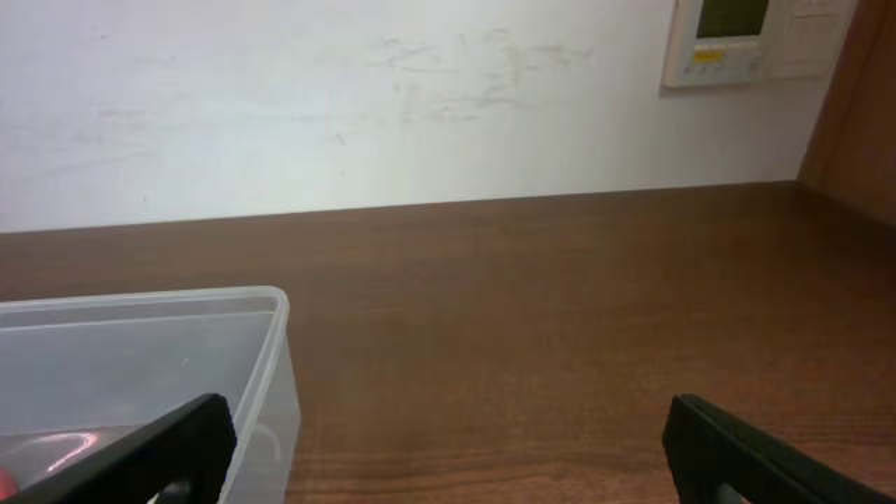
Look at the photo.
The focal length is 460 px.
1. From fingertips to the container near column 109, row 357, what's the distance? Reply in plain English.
Distance is 28.7 centimetres.
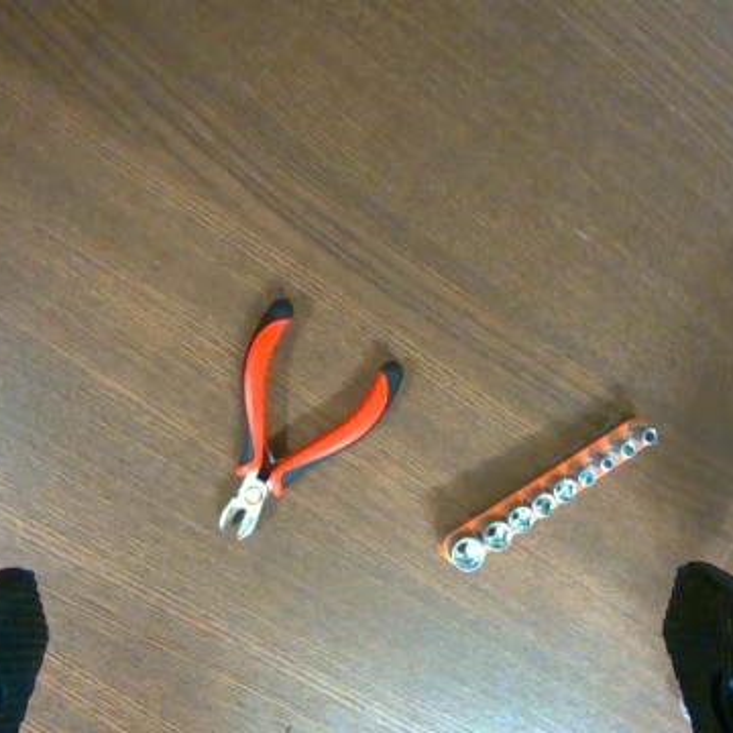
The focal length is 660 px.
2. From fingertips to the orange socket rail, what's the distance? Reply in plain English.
Distance is 27.4 centimetres.
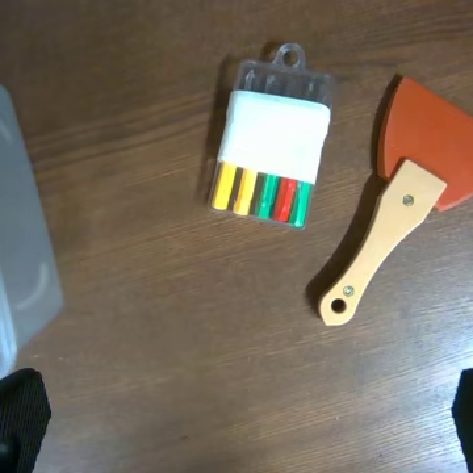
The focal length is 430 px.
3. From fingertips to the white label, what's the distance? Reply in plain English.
Distance is 23.2 centimetres.
